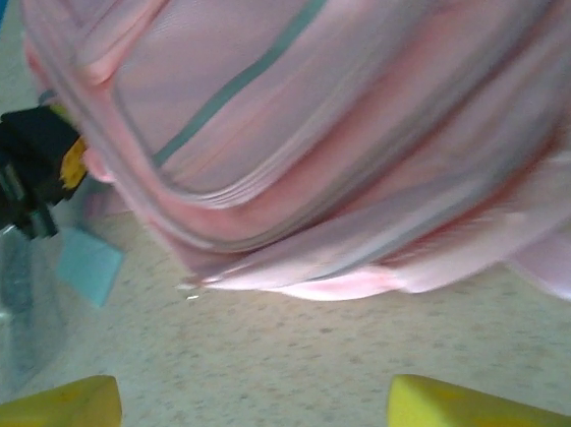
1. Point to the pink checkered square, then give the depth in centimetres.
Not found
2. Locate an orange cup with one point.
Not visible
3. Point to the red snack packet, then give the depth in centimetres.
Not in this picture
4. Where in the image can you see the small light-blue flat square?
90,264
